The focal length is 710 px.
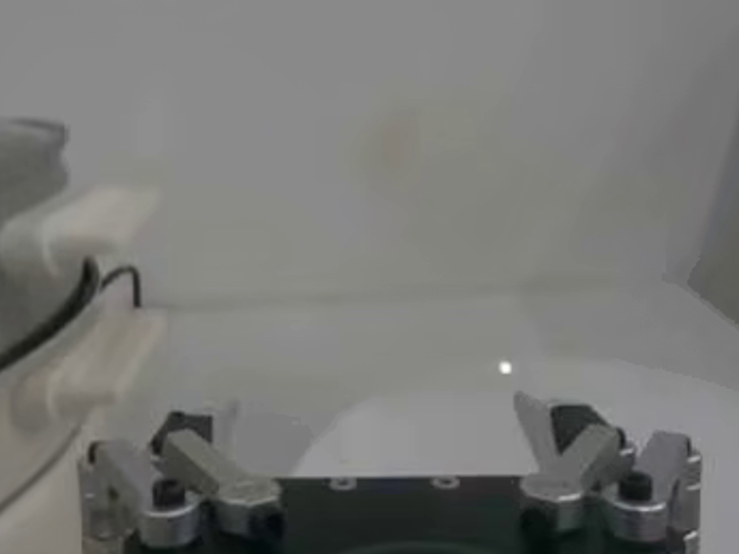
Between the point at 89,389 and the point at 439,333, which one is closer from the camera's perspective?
the point at 89,389

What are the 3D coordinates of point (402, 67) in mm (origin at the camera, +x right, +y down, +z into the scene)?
(29, -186, 624)

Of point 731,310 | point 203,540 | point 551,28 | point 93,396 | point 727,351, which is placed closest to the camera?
point 203,540

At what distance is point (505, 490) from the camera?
0.168m

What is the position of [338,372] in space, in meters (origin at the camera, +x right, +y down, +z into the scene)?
(-0.025, 0.073, 0.546)

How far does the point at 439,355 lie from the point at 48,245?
36.1 centimetres

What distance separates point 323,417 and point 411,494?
1.088 feet

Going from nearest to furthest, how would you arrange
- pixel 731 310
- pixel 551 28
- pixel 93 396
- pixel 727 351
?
pixel 93 396
pixel 727 351
pixel 551 28
pixel 731 310

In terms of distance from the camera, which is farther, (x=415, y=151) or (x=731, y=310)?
(x=731, y=310)

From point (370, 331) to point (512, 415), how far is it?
0.177m

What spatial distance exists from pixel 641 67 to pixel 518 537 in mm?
584

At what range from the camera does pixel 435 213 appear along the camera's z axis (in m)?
0.666

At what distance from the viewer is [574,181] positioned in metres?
0.665

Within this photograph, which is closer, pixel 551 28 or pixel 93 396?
pixel 93 396

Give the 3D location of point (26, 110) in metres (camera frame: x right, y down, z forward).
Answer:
(-0.310, -0.150, 0.620)

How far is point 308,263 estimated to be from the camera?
2.214 ft

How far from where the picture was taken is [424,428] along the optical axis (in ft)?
1.488

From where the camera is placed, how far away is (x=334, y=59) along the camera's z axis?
2.028 ft

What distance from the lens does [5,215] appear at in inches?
10.07

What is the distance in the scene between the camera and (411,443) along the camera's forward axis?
1.444ft

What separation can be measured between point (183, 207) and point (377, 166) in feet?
0.602

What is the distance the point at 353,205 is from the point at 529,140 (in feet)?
0.565

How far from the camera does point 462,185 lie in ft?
2.165
